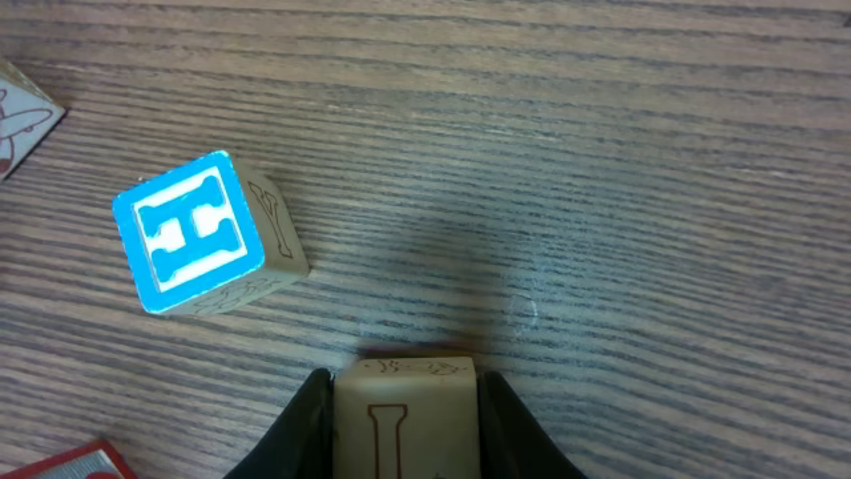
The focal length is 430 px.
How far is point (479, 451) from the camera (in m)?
0.081
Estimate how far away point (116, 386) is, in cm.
12.3
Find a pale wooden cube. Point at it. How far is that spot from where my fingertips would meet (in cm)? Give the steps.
Where the fingertips would meet: at (420, 395), depth ≈ 9.5 cm
Pale wooden cube: at (406, 401), depth ≈ 8.3 cm
Forward = object depth - fingertip depth = 8.3 - 9.5 = -1.2 cm
Right of the fingertips ≈ -0.3 cm
Down from the fingertips ≈ -0.3 cm
Total distance = sqrt(forward^2 + right^2 + down^2) = sqrt((-1.2)^2 + (-0.3)^2 + (-0.3)^2) = 1.3 cm
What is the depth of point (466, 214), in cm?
12.3
